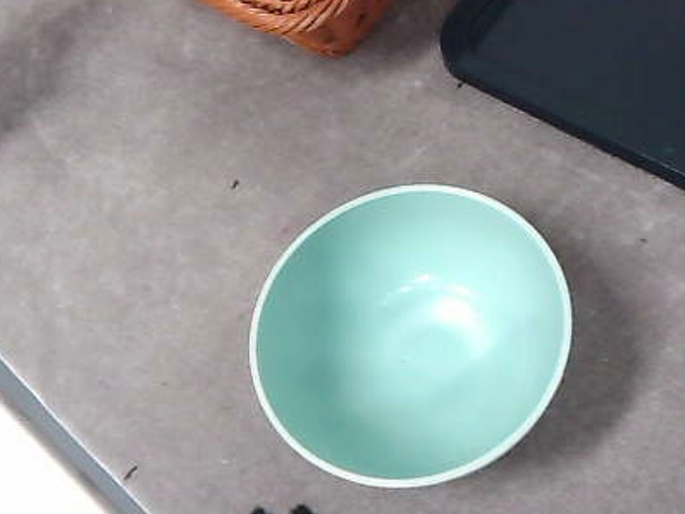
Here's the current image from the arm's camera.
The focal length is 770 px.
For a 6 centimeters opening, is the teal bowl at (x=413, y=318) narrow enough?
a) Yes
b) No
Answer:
b
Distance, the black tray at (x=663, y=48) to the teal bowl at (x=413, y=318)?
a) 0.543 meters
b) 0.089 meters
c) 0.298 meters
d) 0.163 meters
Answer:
d
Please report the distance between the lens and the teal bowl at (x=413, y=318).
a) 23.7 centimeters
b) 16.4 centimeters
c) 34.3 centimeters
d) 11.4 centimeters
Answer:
c
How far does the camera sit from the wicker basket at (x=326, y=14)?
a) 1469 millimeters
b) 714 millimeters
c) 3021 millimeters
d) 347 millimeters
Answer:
d
